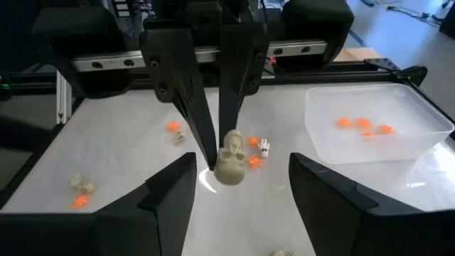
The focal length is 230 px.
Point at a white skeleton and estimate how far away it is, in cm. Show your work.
Location: (231, 160)
Endpoints: (227, 184), (238, 130)
Size in the image = sqrt((238 - 227)^2 + (184 - 130)^2) = 55 px
Physical size ≈ 2.7 cm
Distance from the camera = focal length * physical size / size in the image = 230 * 2.7 / 55 = 11.3 cm
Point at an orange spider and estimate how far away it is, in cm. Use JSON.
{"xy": [254, 161], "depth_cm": 37.4}
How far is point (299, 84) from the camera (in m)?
0.546
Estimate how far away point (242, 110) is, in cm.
47.8
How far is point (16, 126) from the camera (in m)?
0.467
